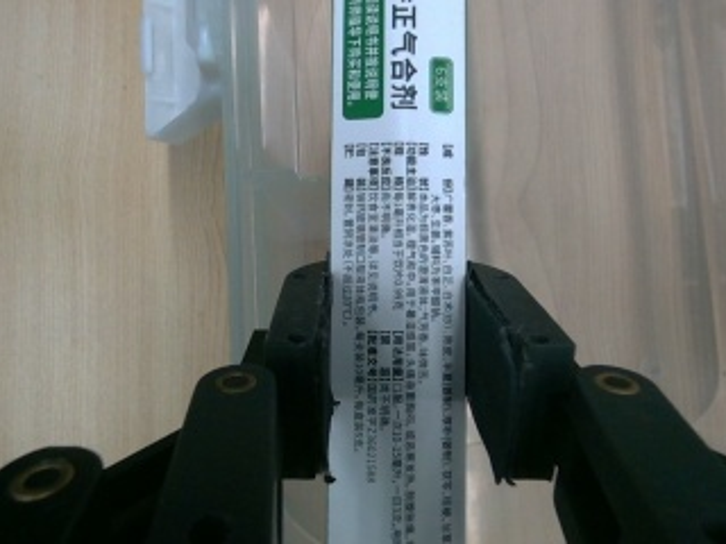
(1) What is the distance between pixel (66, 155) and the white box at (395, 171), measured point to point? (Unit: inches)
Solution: 7.4 inches
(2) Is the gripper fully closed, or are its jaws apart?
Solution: jaws apart, partly open
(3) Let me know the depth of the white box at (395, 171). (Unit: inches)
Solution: 3.9 inches
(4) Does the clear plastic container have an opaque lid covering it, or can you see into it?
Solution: It has no opaque lid over it, and you can see into it.
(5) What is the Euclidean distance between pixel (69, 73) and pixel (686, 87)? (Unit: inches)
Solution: 11.0 inches
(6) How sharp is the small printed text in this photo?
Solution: The small print is somewhat soft and grainy, so much of it is hard to read.
